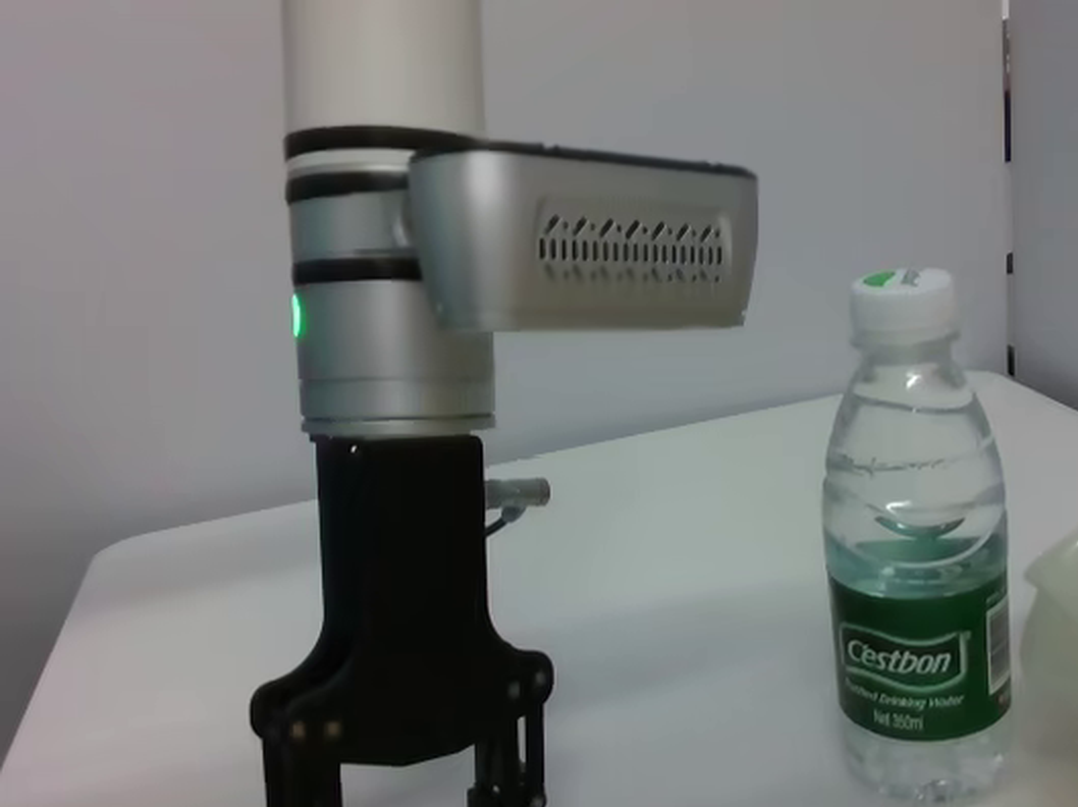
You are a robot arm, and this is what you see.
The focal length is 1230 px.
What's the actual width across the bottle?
~5.7cm.
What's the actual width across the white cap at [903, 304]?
~3.1cm.
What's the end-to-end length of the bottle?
~18.2cm.
